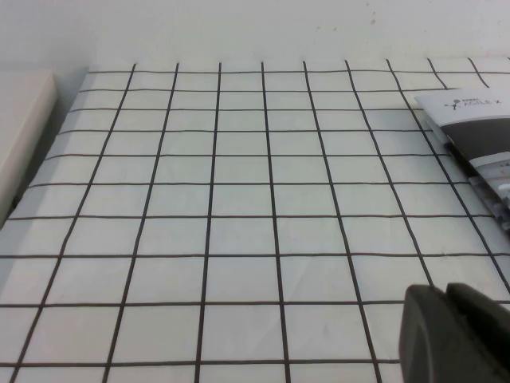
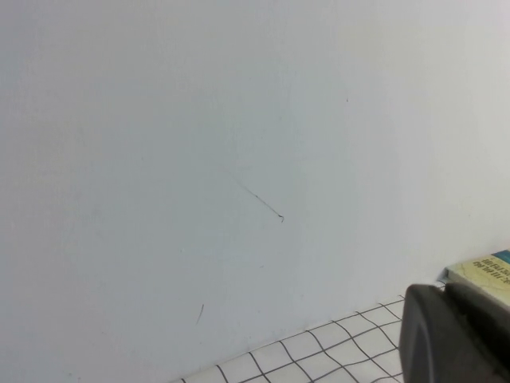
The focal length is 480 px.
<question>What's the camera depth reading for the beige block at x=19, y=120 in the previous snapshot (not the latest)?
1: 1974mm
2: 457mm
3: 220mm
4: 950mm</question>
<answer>2</answer>
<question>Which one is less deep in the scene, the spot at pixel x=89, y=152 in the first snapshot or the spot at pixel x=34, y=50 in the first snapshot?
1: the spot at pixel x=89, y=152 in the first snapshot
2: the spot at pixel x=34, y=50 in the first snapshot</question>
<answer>1</answer>
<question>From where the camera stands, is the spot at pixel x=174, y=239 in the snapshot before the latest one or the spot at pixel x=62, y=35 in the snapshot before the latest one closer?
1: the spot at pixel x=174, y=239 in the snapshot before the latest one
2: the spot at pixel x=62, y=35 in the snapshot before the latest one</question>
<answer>1</answer>
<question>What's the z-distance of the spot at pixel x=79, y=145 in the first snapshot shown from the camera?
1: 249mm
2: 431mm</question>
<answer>2</answer>
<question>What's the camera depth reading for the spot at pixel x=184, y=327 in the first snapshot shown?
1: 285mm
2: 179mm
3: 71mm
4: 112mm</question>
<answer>1</answer>
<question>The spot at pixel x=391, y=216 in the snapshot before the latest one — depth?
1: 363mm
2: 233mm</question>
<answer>1</answer>
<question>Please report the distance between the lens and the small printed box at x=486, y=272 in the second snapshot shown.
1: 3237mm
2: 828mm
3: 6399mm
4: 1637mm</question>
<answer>2</answer>
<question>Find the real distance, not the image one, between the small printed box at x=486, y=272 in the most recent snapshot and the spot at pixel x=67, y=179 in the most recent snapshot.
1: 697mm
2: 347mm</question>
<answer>1</answer>
